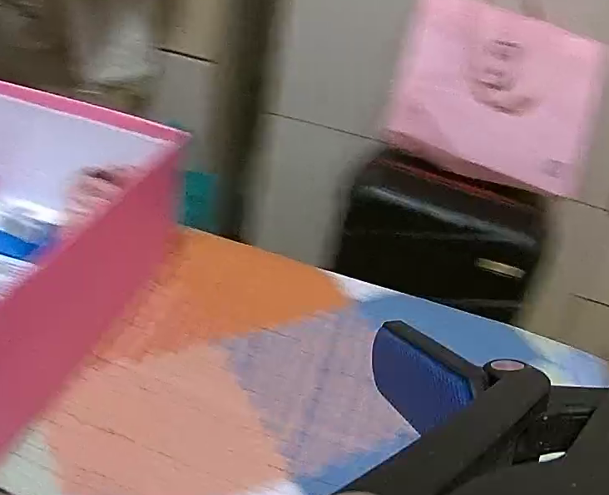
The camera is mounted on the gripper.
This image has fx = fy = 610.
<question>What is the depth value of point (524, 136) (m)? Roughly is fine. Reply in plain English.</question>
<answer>From the lens, point (524, 136) is about 0.91 meters away.</answer>
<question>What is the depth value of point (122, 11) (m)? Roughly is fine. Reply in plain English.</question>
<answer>From the lens, point (122, 11) is about 1.16 meters away.</answer>
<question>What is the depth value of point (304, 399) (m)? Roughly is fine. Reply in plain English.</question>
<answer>From the lens, point (304, 399) is about 0.38 meters away.</answer>
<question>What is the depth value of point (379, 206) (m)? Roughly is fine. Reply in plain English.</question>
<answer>From the lens, point (379, 206) is about 0.95 meters away.</answer>
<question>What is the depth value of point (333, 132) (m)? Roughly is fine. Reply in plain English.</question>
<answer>From the lens, point (333, 132) is about 1.14 meters away.</answer>
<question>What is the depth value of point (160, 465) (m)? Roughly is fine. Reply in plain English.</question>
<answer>From the lens, point (160, 465) is about 0.32 meters away.</answer>
